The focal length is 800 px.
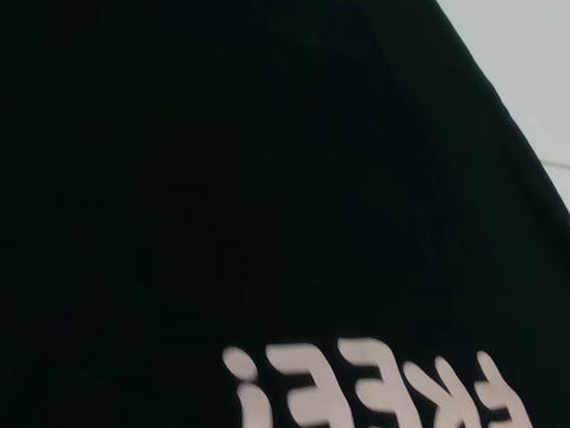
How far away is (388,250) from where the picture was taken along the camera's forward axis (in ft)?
1.335

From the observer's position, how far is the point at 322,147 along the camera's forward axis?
429 mm

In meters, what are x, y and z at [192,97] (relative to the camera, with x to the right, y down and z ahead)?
(-0.045, -0.057, 0.386)

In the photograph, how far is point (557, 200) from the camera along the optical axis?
0.554 metres

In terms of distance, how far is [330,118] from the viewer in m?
0.453

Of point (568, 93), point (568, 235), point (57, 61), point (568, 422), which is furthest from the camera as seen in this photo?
point (568, 93)

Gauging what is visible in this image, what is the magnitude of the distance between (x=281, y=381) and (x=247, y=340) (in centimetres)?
2.0

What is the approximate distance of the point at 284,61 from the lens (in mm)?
462

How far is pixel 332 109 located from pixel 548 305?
16.4 cm

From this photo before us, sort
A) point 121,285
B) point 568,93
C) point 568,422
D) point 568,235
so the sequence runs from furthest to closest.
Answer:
1. point 568,93
2. point 568,235
3. point 568,422
4. point 121,285

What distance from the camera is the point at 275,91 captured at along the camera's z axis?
436mm

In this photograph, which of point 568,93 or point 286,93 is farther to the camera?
point 568,93

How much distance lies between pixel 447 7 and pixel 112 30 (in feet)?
1.256

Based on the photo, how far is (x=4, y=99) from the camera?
310 millimetres

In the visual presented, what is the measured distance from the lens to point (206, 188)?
1.152 feet

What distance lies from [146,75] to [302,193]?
0.311 feet

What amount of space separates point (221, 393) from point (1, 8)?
0.625ft

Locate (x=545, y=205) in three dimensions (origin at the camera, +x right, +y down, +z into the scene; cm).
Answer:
(17.1, -0.6, 54.2)

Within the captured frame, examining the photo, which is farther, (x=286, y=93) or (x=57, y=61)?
(x=286, y=93)

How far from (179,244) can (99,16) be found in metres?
0.133

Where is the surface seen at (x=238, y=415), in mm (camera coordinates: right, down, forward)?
(-16, 71, 283)

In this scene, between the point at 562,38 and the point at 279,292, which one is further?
the point at 562,38

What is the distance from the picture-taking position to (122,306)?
0.283m
